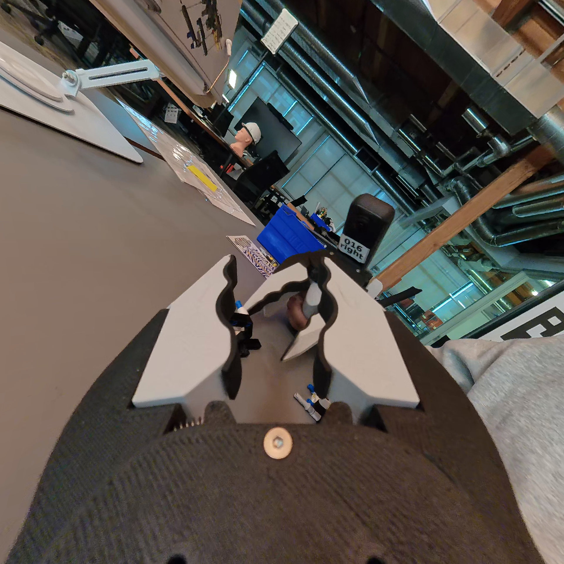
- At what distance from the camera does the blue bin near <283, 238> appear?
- Roughly 54.7 cm from the viewpoint.
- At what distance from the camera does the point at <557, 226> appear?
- Roughly 261.9 cm from the viewpoint.
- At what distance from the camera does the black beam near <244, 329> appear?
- Roughly 21.0 cm from the viewpoint.
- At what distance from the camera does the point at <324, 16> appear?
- Roughly 394.8 cm from the viewpoint.
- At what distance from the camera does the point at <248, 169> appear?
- Roughly 235.4 cm from the viewpoint.
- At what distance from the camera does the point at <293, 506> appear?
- Roughly 4.2 cm from the viewpoint.
